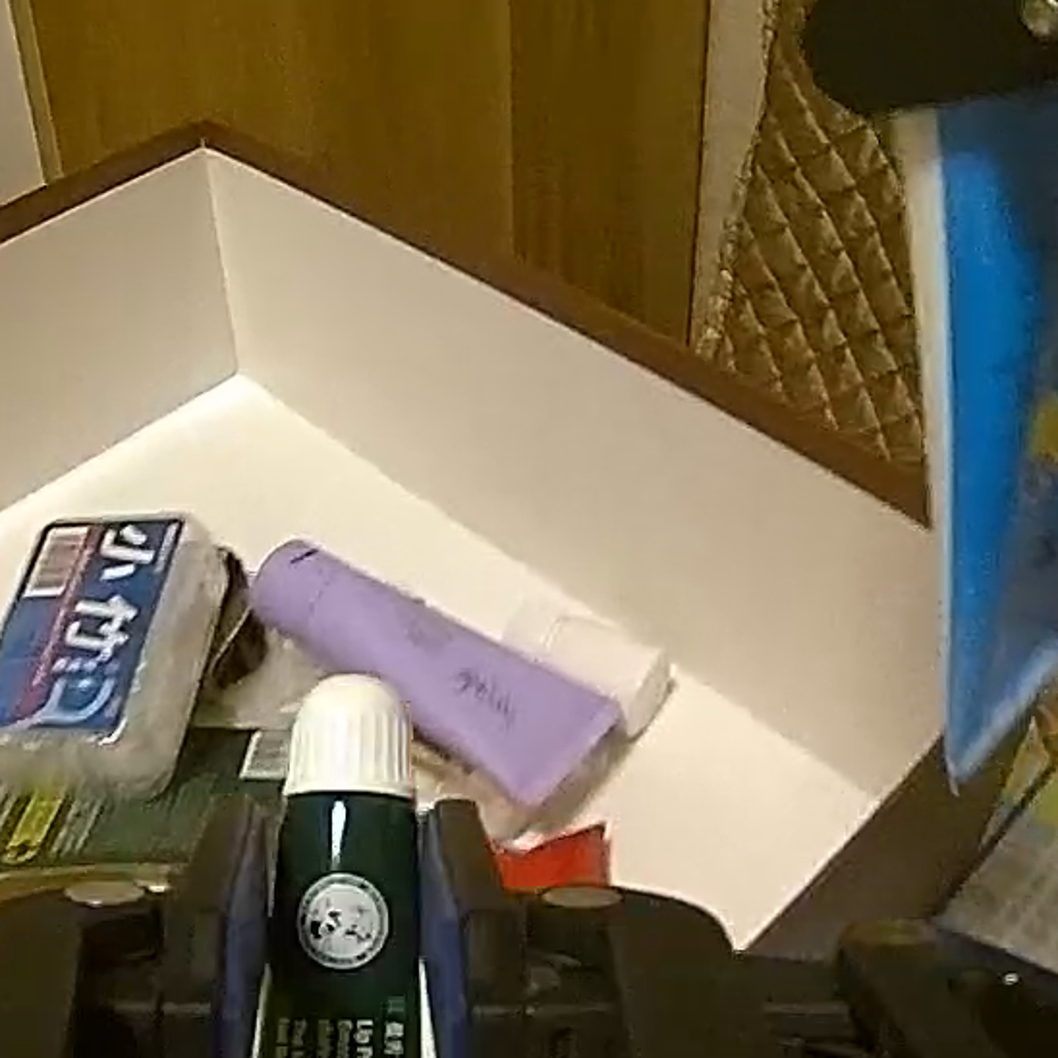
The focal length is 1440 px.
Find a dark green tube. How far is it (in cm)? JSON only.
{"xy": [348, 931], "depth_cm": 13.1}
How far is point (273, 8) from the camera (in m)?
0.697
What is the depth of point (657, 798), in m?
0.406
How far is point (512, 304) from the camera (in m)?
0.420
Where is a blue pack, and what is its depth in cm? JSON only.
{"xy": [83, 655], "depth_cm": 39.0}
